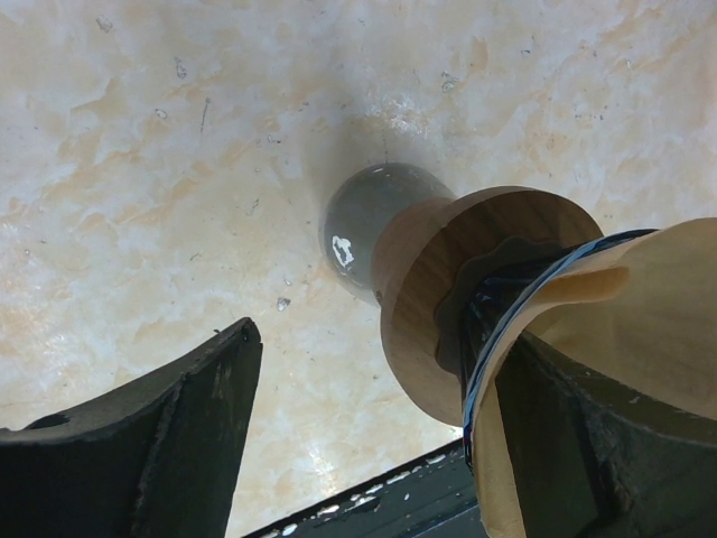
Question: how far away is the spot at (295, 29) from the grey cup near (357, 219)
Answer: About 10.9 centimeters.

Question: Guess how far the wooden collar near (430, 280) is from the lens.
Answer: About 16.5 centimeters.

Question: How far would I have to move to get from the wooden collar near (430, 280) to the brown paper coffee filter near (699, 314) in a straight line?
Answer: About 8.1 centimeters.

